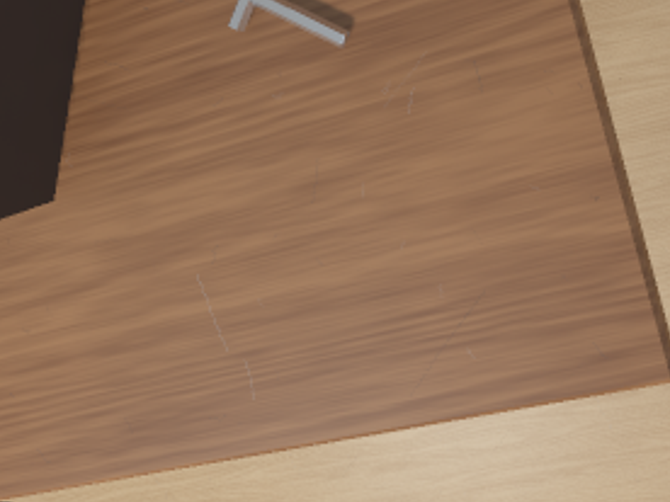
What's the camera's distance to the hex key at [282, 10], in inches?

Looks like 11.7 in.

What's the depth to the spot at [151, 238], in inches?

It's 13.3 in away.

How far apart, point to point, are the hex key at [282, 10] and the spot at [379, 42], in inches?

It's about 1.3 in.

